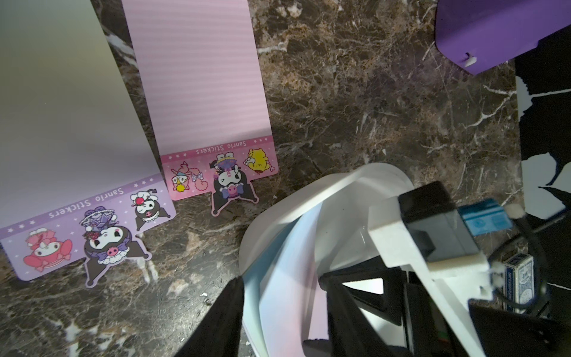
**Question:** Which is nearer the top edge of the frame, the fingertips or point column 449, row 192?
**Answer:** point column 449, row 192

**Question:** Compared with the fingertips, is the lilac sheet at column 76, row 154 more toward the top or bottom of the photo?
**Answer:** top

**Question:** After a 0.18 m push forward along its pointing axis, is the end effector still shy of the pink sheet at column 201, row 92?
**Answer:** no

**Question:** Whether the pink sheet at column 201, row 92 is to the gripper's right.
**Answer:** no

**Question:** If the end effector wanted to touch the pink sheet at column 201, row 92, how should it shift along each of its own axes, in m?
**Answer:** left 0.065, up 0.069, forward 0.112

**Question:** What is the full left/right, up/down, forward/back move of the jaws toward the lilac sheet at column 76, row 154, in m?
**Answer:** left 0.138, up 0.038, forward 0.064

